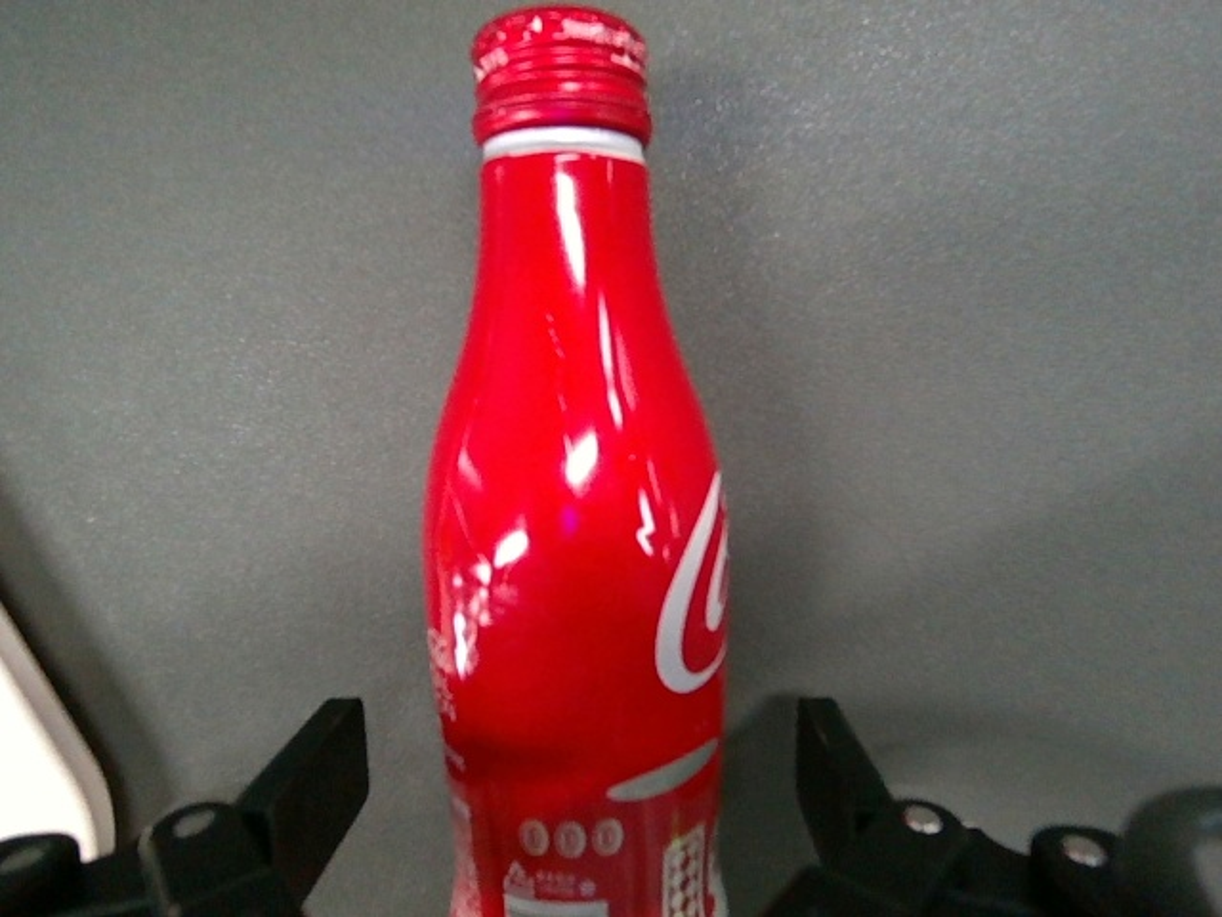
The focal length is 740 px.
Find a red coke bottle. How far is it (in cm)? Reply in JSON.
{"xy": [575, 514], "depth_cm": 10.5}
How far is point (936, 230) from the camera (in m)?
0.140
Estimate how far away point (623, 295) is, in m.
0.111
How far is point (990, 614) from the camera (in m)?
0.150
